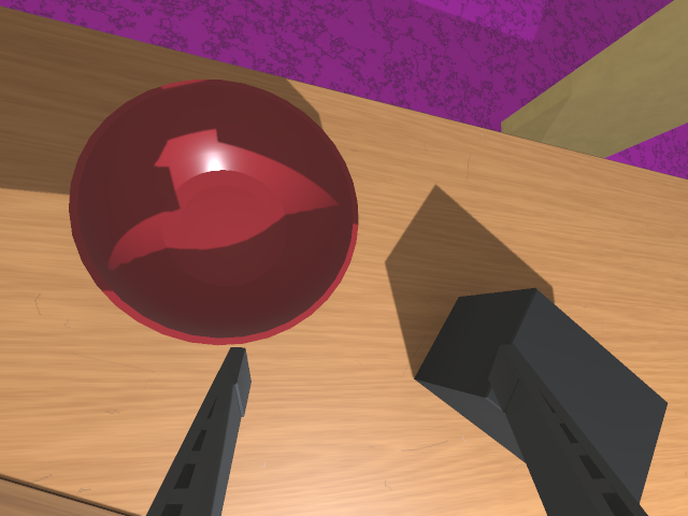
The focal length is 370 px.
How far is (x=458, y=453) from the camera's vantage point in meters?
0.237

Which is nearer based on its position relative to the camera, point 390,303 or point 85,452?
point 85,452

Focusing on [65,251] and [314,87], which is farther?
[314,87]

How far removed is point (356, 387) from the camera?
0.730 ft

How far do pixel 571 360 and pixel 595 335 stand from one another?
0.415 ft

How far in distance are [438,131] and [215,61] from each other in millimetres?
158

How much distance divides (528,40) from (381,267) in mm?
1673

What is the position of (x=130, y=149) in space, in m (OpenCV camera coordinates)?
(-0.101, -0.051, 0.177)

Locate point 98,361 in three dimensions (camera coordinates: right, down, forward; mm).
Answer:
(-120, 51, 183)

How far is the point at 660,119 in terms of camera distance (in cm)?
118.7

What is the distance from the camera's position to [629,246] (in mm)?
323

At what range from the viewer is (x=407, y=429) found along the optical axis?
229 mm

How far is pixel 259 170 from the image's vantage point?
0.217 meters

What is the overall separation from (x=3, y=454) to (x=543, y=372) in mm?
253

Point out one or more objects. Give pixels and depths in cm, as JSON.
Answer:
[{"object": "bowl", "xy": [213, 212], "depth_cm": 20.9}, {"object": "box", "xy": [562, 367], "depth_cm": 19.1}]

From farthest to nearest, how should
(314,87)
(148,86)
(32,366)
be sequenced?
(314,87) → (148,86) → (32,366)

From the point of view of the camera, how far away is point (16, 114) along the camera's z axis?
0.620ft

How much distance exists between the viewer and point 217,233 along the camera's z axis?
207mm
